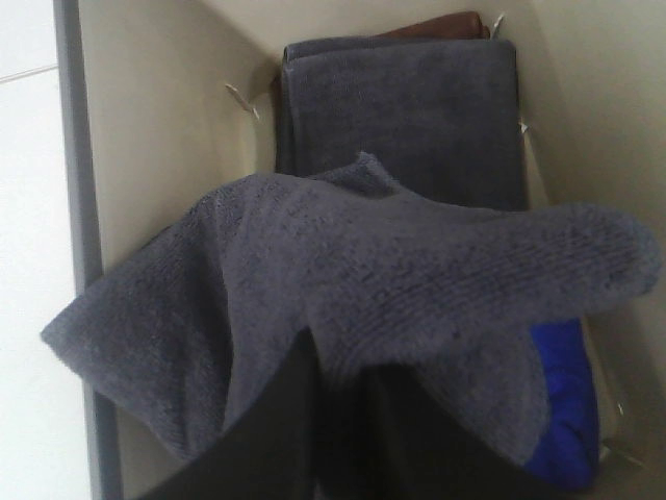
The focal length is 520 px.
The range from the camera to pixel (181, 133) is 30.2 cm.
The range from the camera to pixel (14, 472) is 38.6 cm.
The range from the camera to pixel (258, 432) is 7.6 cm.
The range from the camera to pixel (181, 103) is 31.0 cm.
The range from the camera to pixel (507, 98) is 36.0 cm.
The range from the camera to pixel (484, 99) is 36.0 cm.
